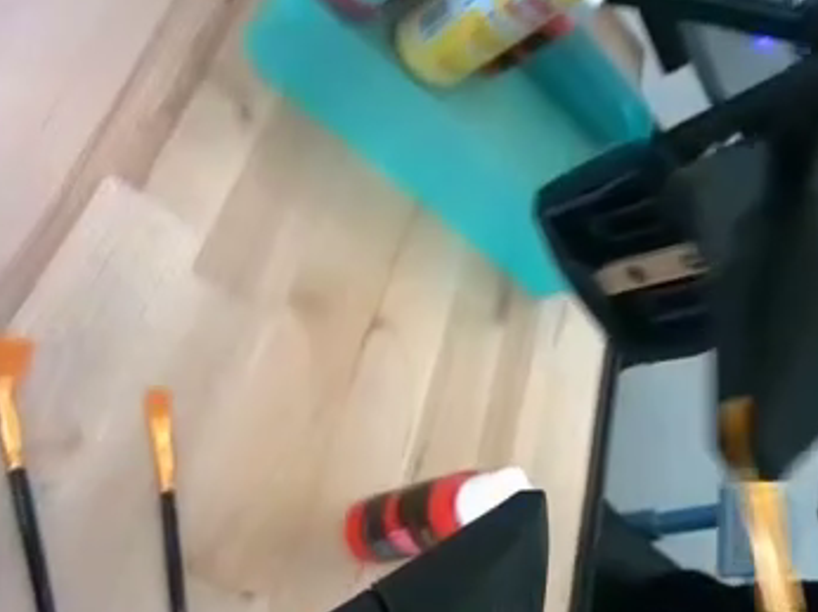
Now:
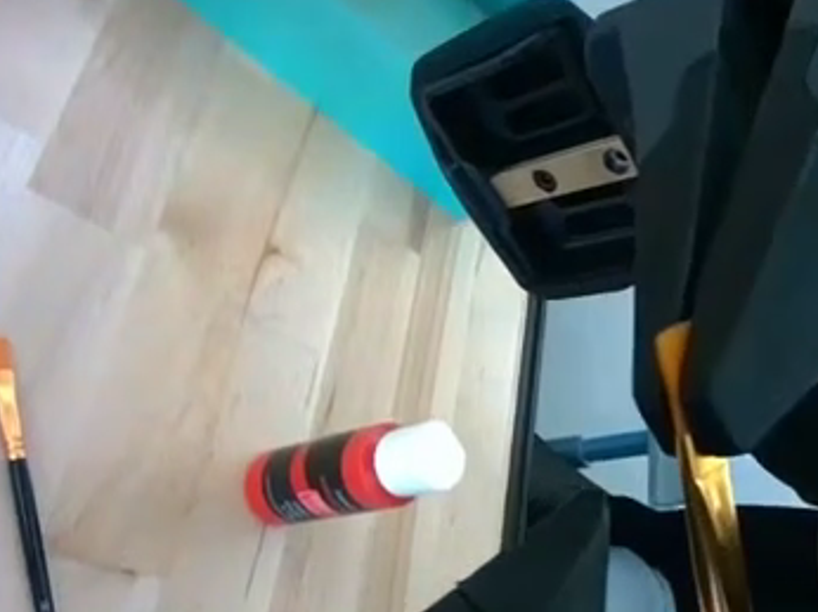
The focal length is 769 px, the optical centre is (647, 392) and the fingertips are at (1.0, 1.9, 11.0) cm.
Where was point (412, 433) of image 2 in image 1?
[491, 478]
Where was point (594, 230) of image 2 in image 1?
[676, 307]
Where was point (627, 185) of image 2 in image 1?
[699, 277]
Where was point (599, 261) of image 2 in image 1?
[679, 334]
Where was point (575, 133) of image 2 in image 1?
[658, 238]
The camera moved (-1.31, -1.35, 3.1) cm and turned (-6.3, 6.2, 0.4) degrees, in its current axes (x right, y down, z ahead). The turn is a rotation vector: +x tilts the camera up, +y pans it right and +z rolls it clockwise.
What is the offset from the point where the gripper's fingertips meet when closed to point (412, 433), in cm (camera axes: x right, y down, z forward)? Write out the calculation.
Same point in image 1: (491, 478)
Lens distortion: small
Corrected for the turn = (491, 478) rotated by (6.3, -6.2, -0.4) degrees = (404, 396)
Parallax in y = 396 - 433 = -37 px
Pixels from centre = 396 - 392 = 4 px
Depth = (focal length · move down - pixels from centre · move ahead) / parallax = (769 · (-1.35) - 4 · 3.1) / (-37) = (-1038.15 - 12.4) / (-37) = -1050.55 / (-37) = 28.4 cm
Right of the camera = (x - centre x) · depth / focal length = (412 - 647) · 28.4 / 769 = -8.7 cm
Down from the camera = (y - centre y) · depth / focal length = (433 - 392) · 28.4 / 769 = 1.5 cm
From the fingertips = (right, down, depth) - fingertips = (-8.7, 1.5, 28.4) - (1.0, 1.9, 11.0) = (-9.7, -0.4, 17.4) cm
Would closing now pinch that exact spot? no
